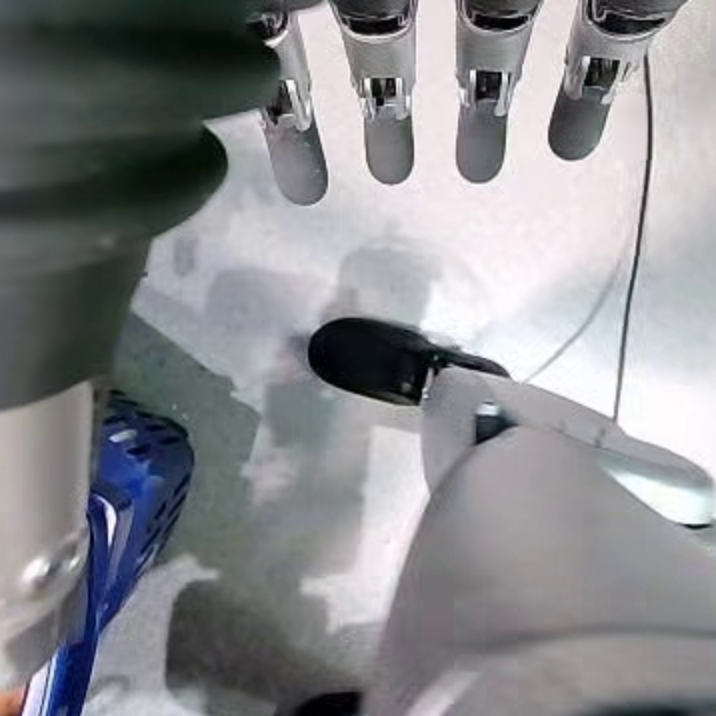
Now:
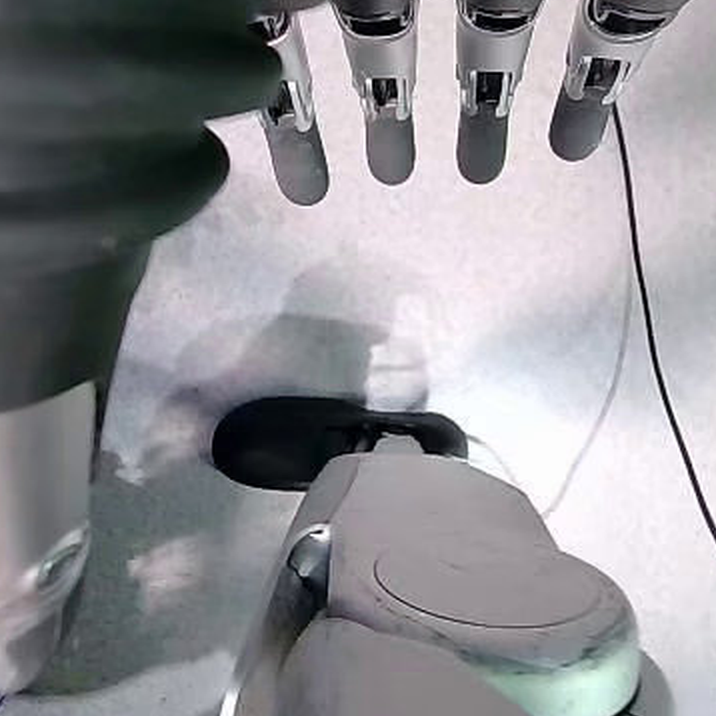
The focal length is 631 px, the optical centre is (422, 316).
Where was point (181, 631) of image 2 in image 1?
[283, 522]
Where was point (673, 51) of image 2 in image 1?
[710, 31]
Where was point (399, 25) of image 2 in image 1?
on the gripper
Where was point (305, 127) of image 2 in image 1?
on the gripper
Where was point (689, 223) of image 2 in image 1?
out of view
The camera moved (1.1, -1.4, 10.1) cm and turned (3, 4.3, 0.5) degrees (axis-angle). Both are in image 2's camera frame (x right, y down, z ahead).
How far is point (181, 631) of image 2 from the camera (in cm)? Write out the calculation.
In image 1: (283, 522)
Lens distortion: small
Without the rotation = (283, 522) rotated by (-3, -4.3, -0.5) degrees = (231, 565)
Disparity in y = 565 − 631 = -66 px
Pixels from centre = 565 − 316 = 249 px
Depth = (focal length × move down − pixels from centre × move ahead) / disparity = (631 × (-1.4) − 249 × 10.1) / (-66) = (-883.4 − 2514.9) / (-66) = -3398.3 / (-66) = 51.5 cm
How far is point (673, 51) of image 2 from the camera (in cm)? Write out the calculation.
In image 1: (710, 31)
Lens distortion: small
Without the rotation = (710, 31) rotated by (-3, -4.3, -0.5) degrees = (647, 76)
Disparity in x = 647 − 673 = -26 px
Pixels from centre = 647 − 422 = 225 px
Depth = (focal length × move right − pixels from centre × move ahead) / disparity = (631 × 1.1 − 225 × 10.1) / (-26) = (694.1 − 2272.5) / (-26) = -1578.4 / (-26) = 60.7 cm
